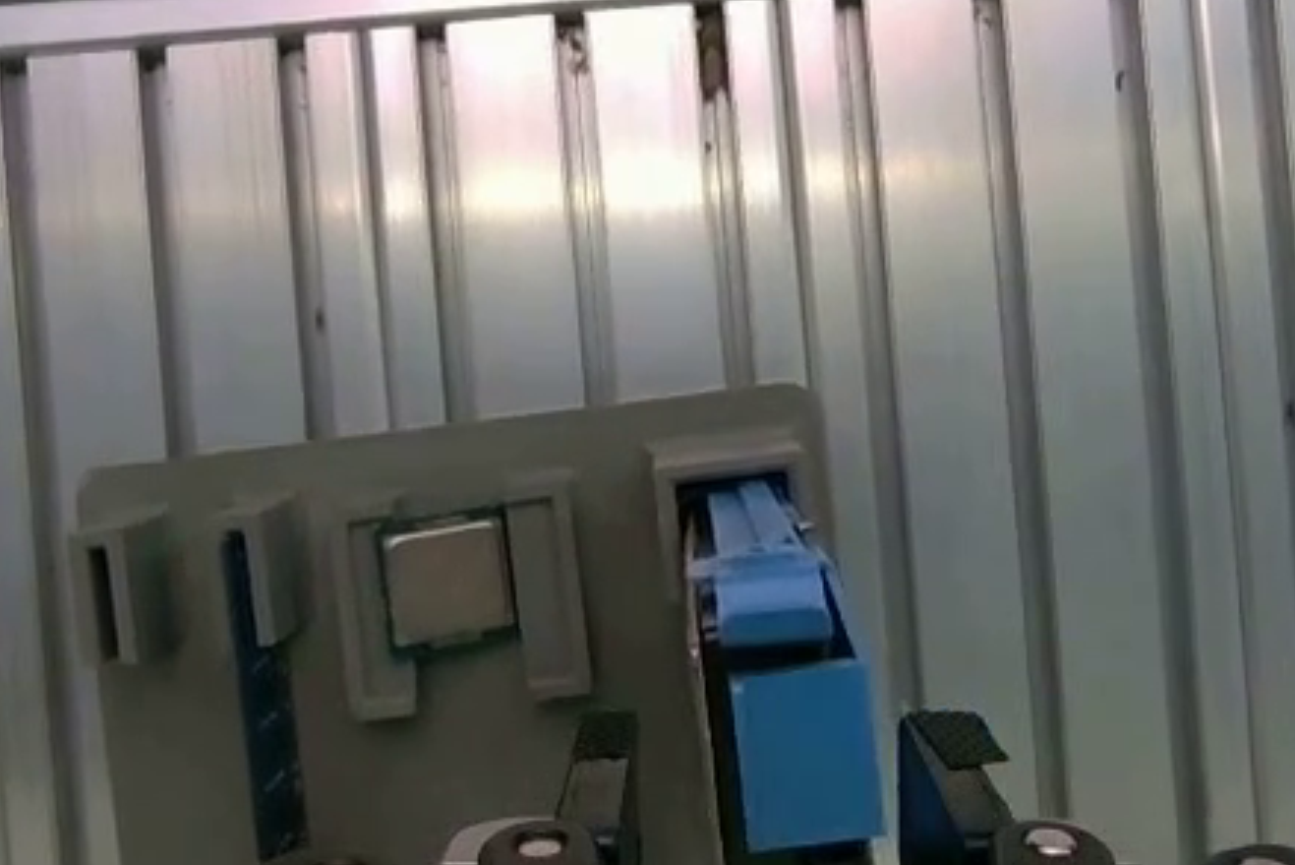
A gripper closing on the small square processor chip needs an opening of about 3 cm.
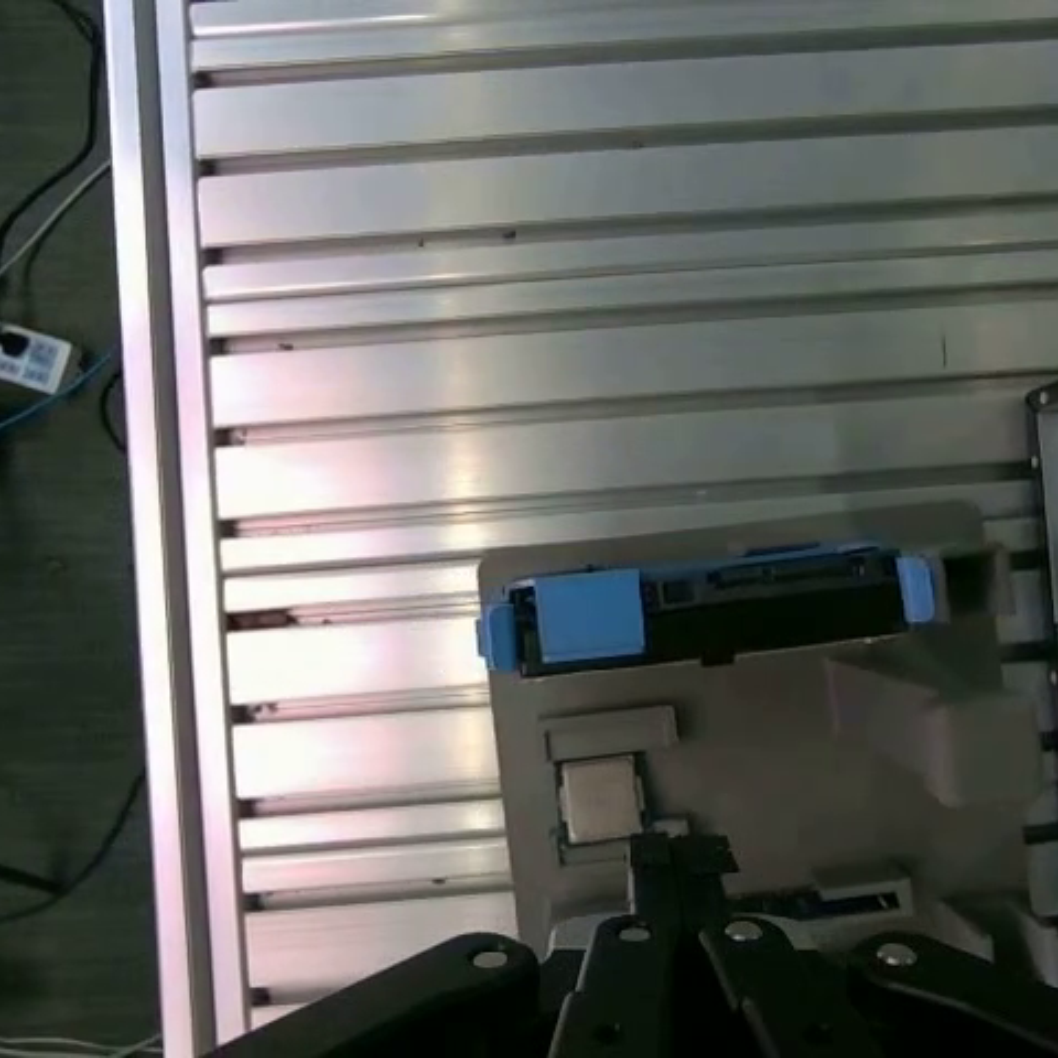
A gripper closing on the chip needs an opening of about 3 cm.
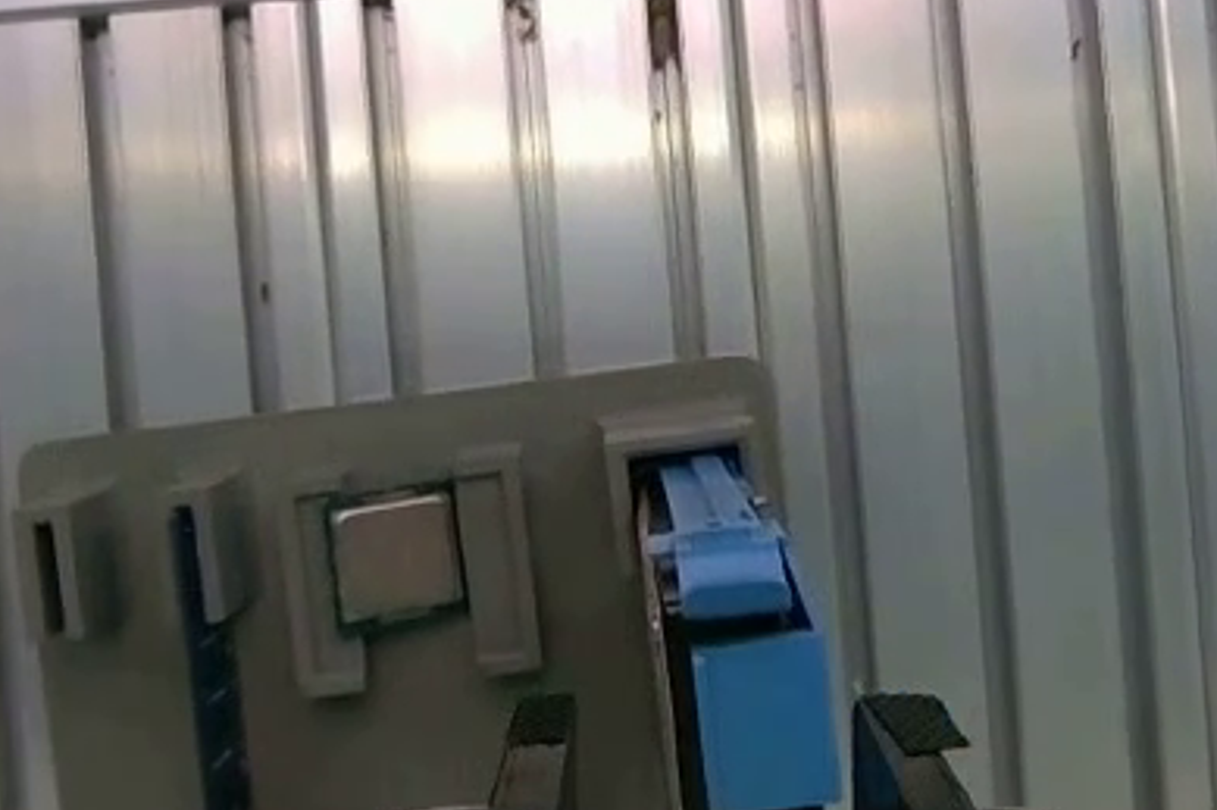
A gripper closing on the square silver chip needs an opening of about 3 cm.
